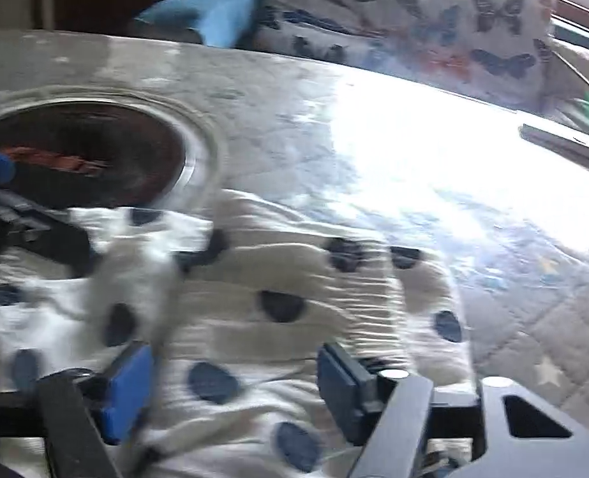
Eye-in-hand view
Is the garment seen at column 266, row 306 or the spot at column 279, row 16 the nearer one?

the garment seen at column 266, row 306

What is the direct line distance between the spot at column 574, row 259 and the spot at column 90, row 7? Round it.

102 in

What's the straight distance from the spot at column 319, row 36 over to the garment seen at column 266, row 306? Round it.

62 in

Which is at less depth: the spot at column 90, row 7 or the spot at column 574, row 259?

the spot at column 574, row 259

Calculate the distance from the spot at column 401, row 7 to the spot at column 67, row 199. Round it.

63 in

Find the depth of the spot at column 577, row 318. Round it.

11 in

